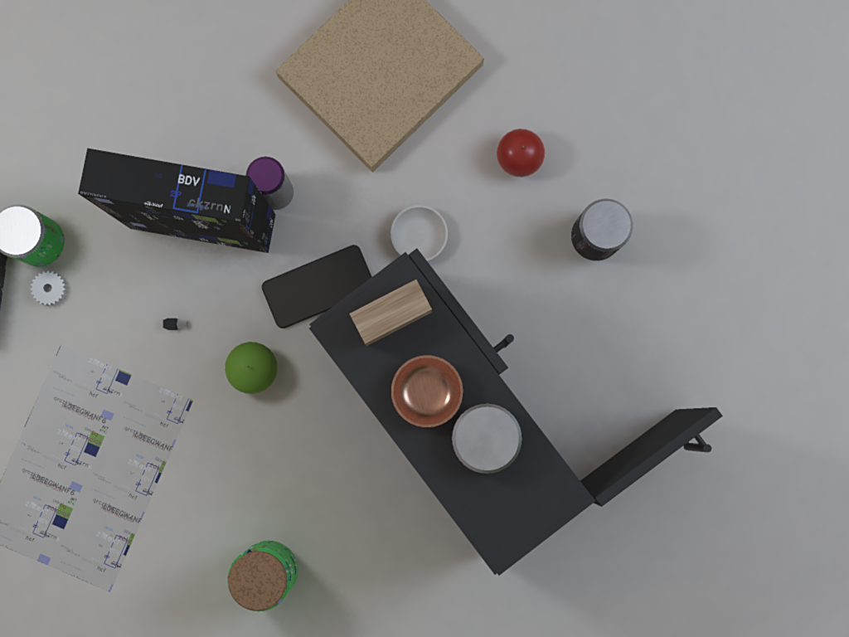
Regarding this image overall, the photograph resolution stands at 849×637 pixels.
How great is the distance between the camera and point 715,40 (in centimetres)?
189.4

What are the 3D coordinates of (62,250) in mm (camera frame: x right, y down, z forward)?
(-528, -100, 1859)

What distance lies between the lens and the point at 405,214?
6.082 ft

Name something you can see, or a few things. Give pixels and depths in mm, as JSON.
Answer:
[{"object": "bowl", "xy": [427, 391], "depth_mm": 1589}, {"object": "jar", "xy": [263, 576], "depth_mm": 1695}]

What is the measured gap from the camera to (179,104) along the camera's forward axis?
6.178 ft

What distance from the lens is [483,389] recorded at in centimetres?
159.3

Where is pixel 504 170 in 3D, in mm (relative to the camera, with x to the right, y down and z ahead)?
(116, -214, 1844)

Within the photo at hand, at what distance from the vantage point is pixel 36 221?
175.7 centimetres

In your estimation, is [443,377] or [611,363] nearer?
[443,377]

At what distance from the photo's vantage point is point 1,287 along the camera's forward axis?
72.84 inches

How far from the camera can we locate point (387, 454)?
184.2 centimetres

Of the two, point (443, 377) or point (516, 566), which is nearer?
point (443, 377)

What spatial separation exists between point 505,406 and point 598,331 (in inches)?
12.57

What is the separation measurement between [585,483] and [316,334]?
17.56 inches

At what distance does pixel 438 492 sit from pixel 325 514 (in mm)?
306

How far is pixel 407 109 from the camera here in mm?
1843

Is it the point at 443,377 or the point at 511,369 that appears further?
the point at 511,369

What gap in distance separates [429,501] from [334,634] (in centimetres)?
23.3
